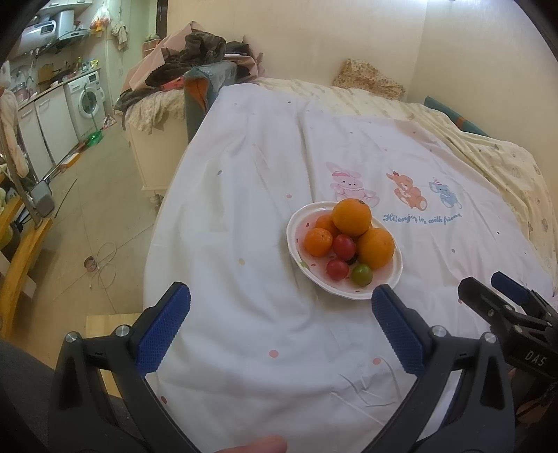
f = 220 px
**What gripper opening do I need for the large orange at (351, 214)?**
Somewhere near 6.1 centimeters.

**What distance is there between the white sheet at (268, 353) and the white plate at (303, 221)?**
I'd say 21.8 centimeters.

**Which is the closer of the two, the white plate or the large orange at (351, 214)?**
The large orange is closer to the camera.

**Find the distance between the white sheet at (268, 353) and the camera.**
It's 21.0 centimeters away.

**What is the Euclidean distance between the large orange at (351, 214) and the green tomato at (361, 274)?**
Best guess: 8.8 centimeters.

